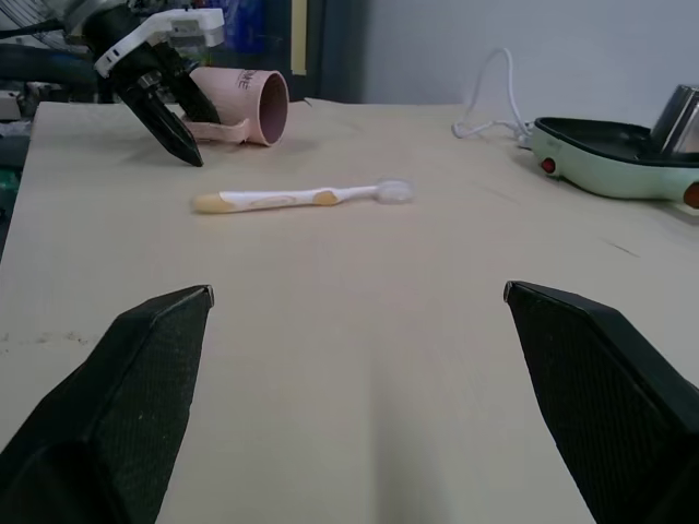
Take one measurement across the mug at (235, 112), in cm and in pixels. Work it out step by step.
Actual size ~ 8.0 cm
Opposite edges: (233, 143), (238, 69)
Size in pixels = sqrt((238 - 233)**2 + (143 - 69)**2) = 74 px
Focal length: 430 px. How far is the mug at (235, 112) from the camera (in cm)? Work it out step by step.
Distance from the camera = focal length * actual size / size in pixels = 430 * 8.0 / 74 = 46.5 cm
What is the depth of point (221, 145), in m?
0.477
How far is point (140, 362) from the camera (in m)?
0.066
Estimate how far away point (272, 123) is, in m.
0.497
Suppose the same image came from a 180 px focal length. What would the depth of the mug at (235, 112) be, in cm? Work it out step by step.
Distance from the camera = focal length * actual size / size in pixels = 180 * 8.0 / 74 = 19.5 cm
